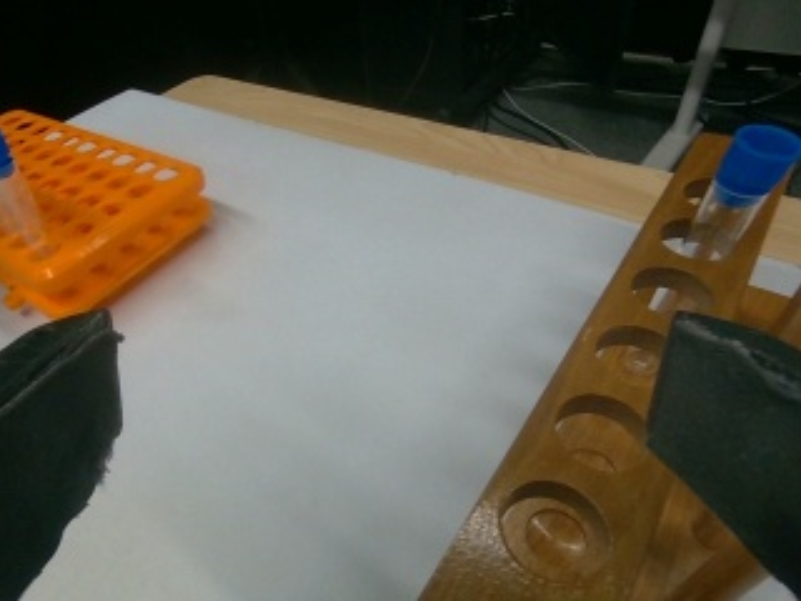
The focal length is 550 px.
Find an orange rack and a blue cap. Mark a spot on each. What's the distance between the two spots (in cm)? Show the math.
Orange rack: at (123, 206), depth ~ 32.3 cm
Blue cap: at (767, 148), depth ~ 14.7 cm
Offset in the image plane ~ 24.1 cm
Depth offset = 32.3 - 14.7 = 17.6 cm
Straight-line distance = sqrt(offset in the image plane**2 + depth offset**2) = sqrt(24.1**2 + 17.6**2) = 29.8 cm
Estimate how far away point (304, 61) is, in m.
1.588
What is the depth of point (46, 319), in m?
0.331
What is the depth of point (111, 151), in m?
0.390
